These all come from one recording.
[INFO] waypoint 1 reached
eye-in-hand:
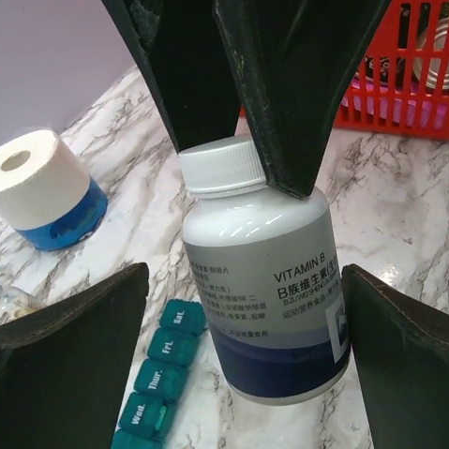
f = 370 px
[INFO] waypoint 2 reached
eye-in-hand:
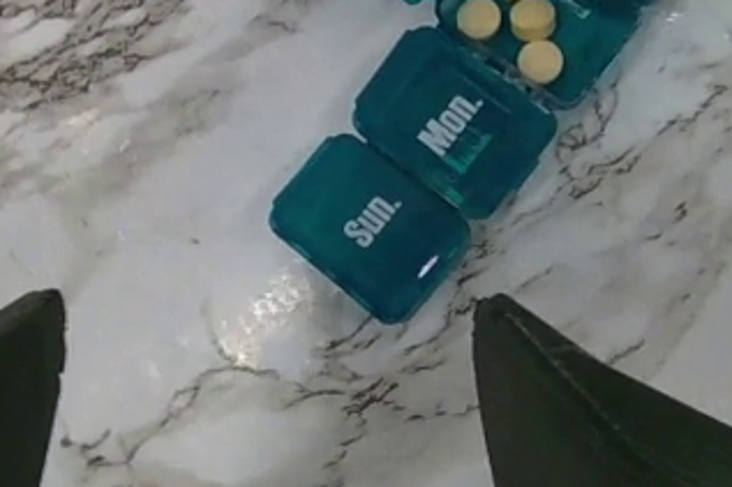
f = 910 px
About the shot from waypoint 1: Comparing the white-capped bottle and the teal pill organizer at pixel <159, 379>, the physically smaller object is the teal pill organizer.
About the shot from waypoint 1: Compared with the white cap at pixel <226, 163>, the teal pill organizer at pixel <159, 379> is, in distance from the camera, farther.
